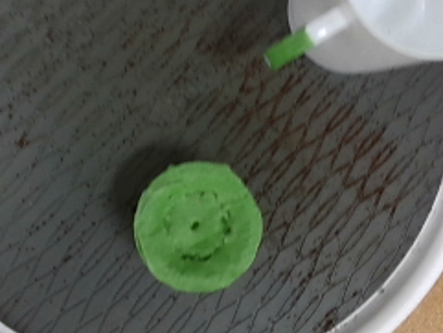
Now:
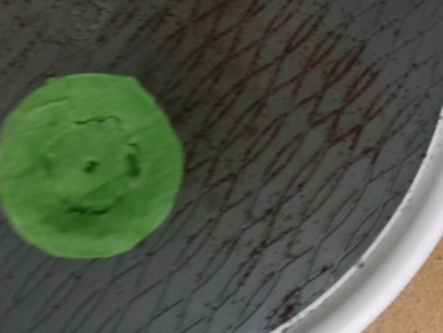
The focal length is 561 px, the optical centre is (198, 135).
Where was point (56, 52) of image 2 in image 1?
[157, 132]
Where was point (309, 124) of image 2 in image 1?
[343, 186]
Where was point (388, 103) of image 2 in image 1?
[403, 170]
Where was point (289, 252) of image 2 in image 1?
[329, 281]
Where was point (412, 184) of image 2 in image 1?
[420, 232]
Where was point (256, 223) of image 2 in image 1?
[304, 259]
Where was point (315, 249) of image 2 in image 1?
[347, 280]
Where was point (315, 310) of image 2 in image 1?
[348, 323]
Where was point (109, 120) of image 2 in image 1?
[209, 194]
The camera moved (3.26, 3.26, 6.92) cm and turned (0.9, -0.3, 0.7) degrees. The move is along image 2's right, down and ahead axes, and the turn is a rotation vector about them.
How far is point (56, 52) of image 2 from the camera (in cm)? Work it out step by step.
Match in image 1: (157, 132)
Lens distortion: small
Without the rotation = (157, 132) rotated by (-0.9, 0.3, -0.7) degrees = (160, 141)
Disparity in x = 160 − 56 = 104 px
Pixels from centre = 160 − 198 = -38 px
Depth = (focal length × move right − pixels from centre × move ahead) ÷ disparity = (561 × 3.26 − (-38) × 6.92) ÷ 104 = (1828.86 − (-262.96)) ÷ 104 = 2091.82 ÷ 104 = 20.1 cm
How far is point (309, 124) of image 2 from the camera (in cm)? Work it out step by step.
Match in image 1: (343, 186)
Lens distortion: small
Without the rotation = (343, 186) rotated by (-0.9, 0.3, -0.7) degrees = (347, 193)
Disparity in y = 193 − 124 = 69 px
Pixels from centre = 193 − 135 = 58 px
Depth = (focal length × move down − pixels from centre × move ahead) ÷ disparity = (561 × 3.26 − 58 × 6.92) ÷ 69 = (1828.86 − 401.36) ÷ 69 = 1427.5 ÷ 69 = 20.7 cm
